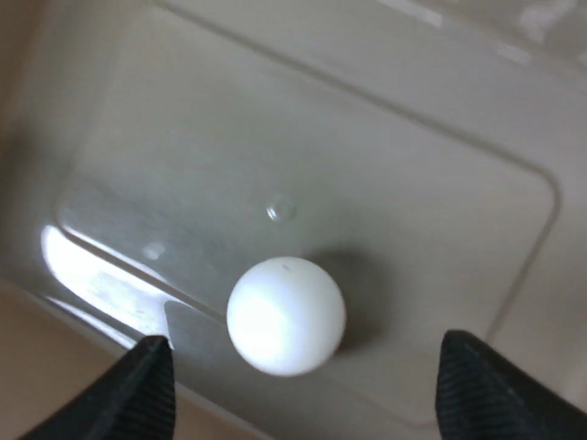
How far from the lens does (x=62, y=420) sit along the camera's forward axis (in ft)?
0.268

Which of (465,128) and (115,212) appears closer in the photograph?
(465,128)

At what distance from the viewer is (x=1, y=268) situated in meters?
0.226

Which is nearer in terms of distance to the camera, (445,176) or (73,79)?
(445,176)

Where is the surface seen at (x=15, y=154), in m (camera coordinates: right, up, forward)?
(-0.113, 0.027, 0.225)

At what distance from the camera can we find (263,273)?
175 mm

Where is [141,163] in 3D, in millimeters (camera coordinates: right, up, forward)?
(-59, 22, 214)

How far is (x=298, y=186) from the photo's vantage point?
201mm

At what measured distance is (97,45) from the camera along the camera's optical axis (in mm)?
216

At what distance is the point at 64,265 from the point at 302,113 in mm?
113

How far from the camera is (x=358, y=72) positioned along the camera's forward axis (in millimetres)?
195

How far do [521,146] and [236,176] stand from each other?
0.099m

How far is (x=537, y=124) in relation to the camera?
184 mm

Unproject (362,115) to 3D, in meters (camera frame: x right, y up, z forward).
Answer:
(0.024, 0.037, 0.195)

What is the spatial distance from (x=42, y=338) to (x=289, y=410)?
9.6cm

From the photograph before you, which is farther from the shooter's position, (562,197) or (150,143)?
(150,143)

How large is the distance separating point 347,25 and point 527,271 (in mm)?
104

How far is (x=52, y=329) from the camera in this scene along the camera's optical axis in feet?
0.699

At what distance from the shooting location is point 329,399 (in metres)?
0.201

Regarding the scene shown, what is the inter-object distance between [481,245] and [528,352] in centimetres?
3.9

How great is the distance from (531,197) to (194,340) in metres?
0.130
